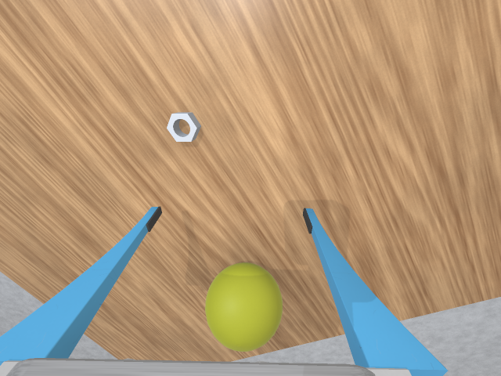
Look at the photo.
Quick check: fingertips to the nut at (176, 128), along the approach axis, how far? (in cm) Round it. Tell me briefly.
Looks like 3 cm.
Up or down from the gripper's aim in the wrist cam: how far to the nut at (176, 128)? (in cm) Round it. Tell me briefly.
Estimate: 5 cm up.
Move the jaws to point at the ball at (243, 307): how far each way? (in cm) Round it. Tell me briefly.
Go 1 cm right and 6 cm down.
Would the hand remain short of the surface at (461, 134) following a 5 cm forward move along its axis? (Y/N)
N
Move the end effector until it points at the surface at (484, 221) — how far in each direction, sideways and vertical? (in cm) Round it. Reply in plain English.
20 cm right and 2 cm down to line up with the surface at (484, 221).
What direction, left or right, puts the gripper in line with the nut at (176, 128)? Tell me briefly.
Hmm, left.
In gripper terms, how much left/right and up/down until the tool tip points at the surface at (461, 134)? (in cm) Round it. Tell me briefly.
It needs 15 cm right and 5 cm up.
